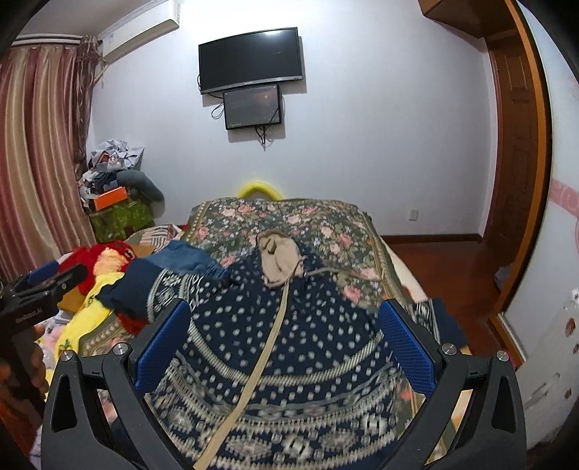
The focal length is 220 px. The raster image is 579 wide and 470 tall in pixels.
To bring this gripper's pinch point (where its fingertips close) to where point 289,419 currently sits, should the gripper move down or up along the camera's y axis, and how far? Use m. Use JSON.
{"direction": "down", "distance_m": 0.187}

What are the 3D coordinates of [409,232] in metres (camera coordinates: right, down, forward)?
(1.087, -0.057, 1.705)

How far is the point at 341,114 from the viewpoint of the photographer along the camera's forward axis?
1.355m

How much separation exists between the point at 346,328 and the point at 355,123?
144.9 cm

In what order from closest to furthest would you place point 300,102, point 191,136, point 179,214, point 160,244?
point 160,244 < point 300,102 < point 191,136 < point 179,214

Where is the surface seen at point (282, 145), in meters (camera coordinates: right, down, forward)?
(-0.004, -0.668, 1.502)

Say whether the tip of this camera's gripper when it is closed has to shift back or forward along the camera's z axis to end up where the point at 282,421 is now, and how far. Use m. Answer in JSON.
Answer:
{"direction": "forward", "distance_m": 0.076}

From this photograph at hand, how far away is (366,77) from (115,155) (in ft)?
6.699

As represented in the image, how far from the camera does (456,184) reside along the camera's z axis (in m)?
1.449

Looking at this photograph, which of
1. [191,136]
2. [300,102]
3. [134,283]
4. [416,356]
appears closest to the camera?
[416,356]

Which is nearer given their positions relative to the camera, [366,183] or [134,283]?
[134,283]

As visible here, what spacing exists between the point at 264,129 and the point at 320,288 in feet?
4.389

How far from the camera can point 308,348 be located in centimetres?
35.1

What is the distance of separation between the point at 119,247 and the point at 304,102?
1407mm

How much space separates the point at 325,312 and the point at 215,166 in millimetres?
1513

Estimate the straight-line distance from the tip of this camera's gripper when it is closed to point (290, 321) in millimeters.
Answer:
316

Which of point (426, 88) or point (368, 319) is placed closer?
point (368, 319)

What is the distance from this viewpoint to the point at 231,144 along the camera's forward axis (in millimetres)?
1528

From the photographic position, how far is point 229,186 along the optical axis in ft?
5.510

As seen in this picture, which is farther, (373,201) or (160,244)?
(373,201)

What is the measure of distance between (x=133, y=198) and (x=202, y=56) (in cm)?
124.7

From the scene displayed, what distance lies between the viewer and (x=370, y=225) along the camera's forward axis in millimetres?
872

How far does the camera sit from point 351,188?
159.8 cm

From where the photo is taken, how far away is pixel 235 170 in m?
1.618

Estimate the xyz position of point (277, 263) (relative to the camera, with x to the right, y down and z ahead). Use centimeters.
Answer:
(-1.4, 6.2, 55.4)

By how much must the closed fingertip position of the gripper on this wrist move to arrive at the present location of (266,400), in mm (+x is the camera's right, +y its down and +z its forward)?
(-22, 177, 109)

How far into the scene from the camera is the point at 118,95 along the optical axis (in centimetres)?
132.3
